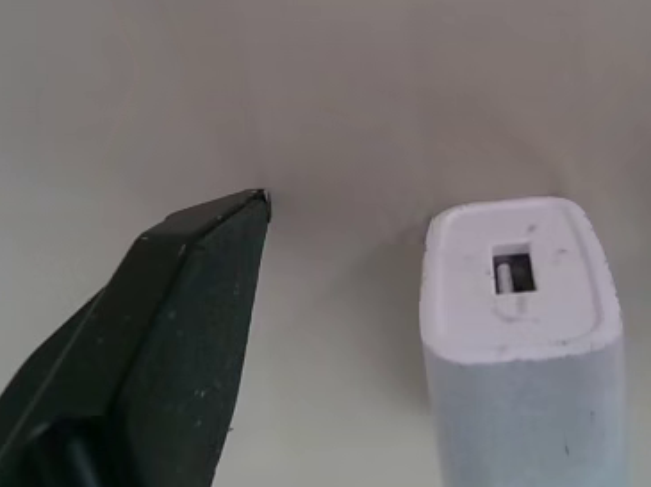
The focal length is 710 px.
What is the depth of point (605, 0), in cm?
9.3
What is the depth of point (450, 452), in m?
0.087
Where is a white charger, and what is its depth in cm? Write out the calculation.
Pixel: (519, 346)
Edges: (432, 400), (622, 387)
Span in the image = sqrt((622 - 432)^2 + (400 - 387)^2) = 190 px
Physical span ≈ 2.3 cm
Depth = focal length * physical span / span in the image = 710 * 2.3 / 190 = 8.6 cm
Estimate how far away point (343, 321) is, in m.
0.114
